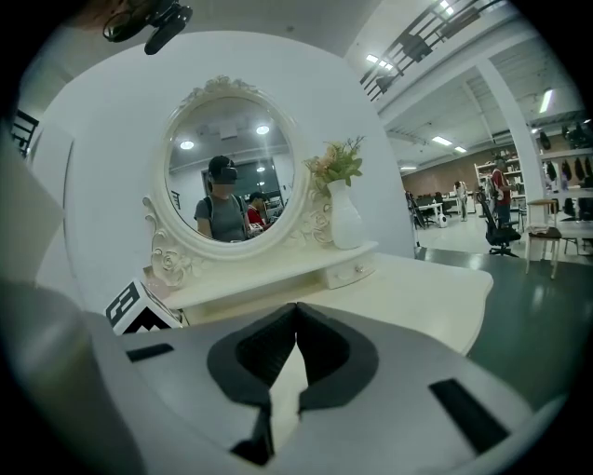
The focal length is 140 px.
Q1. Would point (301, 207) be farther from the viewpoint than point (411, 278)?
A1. Yes

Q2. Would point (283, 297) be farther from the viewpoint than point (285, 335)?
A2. Yes

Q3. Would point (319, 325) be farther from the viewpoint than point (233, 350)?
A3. Yes

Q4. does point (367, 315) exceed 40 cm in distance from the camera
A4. No

